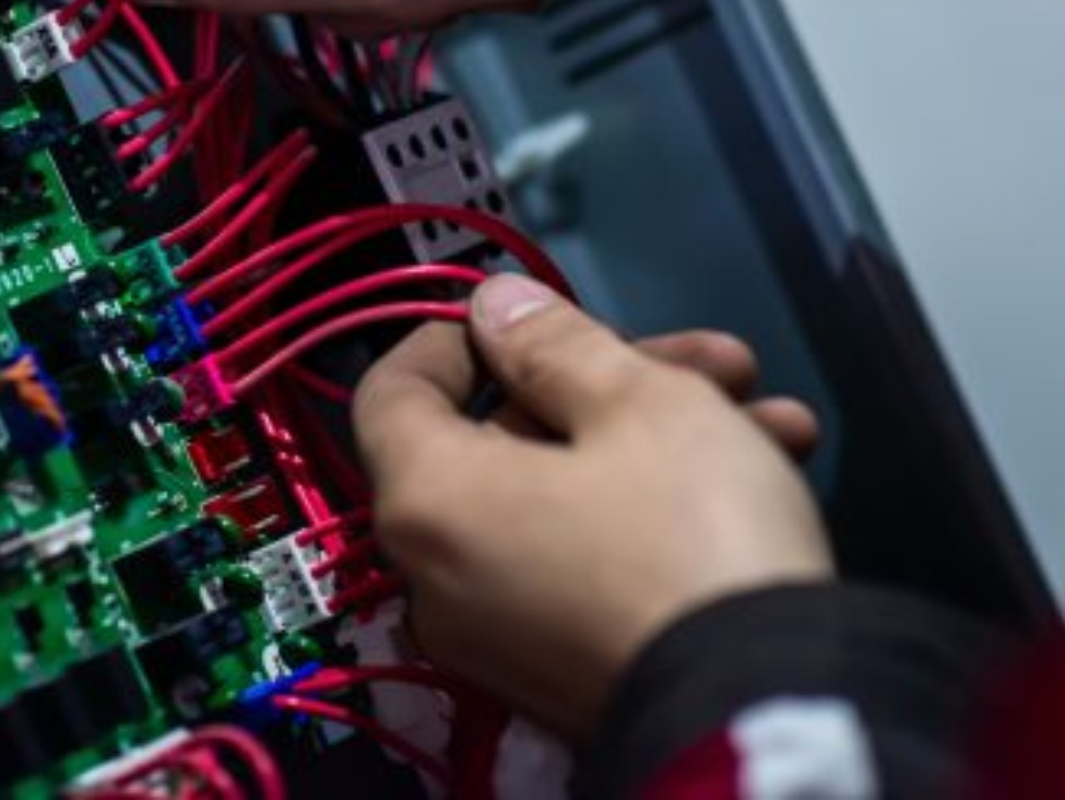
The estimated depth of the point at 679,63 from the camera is 91 cm.
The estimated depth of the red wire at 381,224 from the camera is 73 cm.
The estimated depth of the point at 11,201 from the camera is 71 cm.
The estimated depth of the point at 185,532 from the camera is 69 cm.
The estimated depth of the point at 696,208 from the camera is 91 cm.
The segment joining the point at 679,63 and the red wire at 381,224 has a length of 21 cm.
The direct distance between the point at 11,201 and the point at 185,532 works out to 8 cm.
